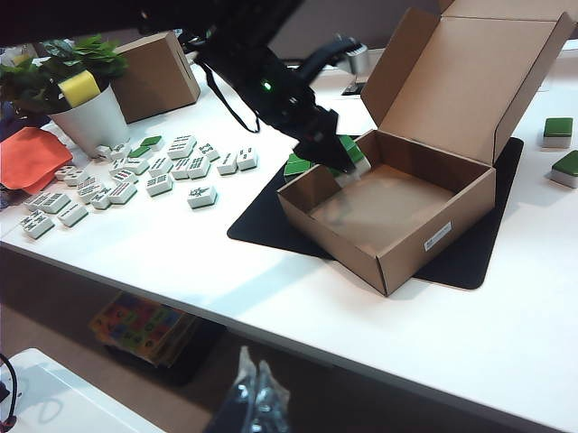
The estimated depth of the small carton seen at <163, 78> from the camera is 1059 mm.
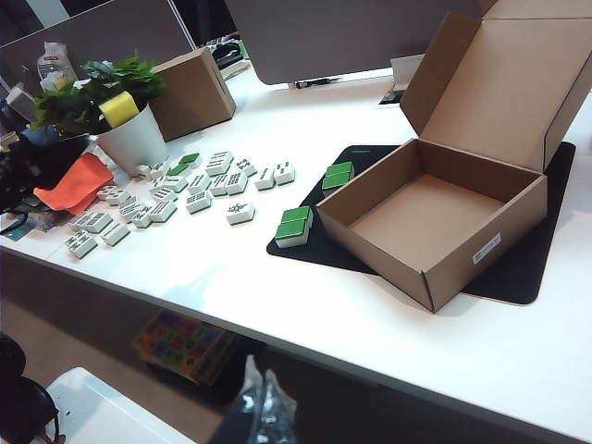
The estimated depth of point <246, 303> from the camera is 562 mm.
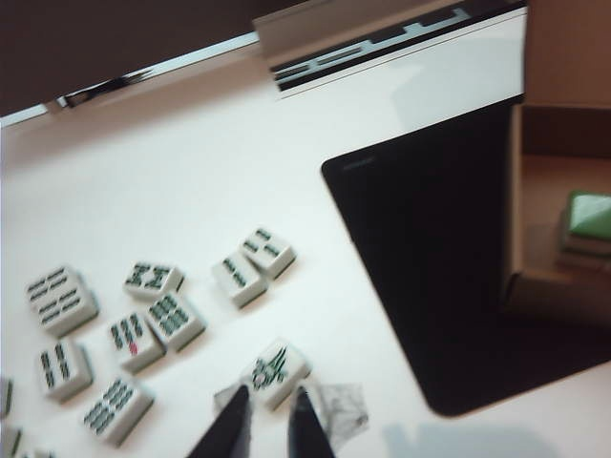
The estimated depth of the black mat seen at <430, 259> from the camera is 381 mm.
